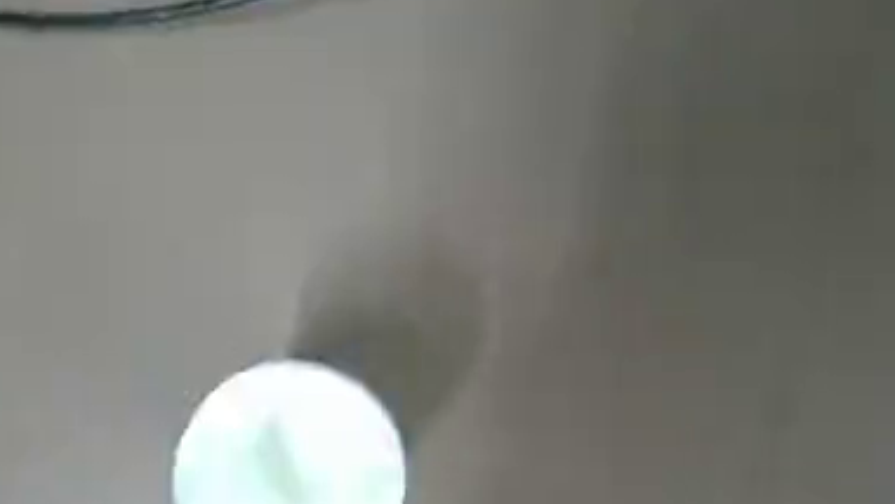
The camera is 371 millimetres above the tabletop.
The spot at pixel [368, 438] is 93 millimetres above the tabletop.
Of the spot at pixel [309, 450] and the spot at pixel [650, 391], the spot at pixel [309, 450] is higher.
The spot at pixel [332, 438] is 93 millimetres above the tabletop.
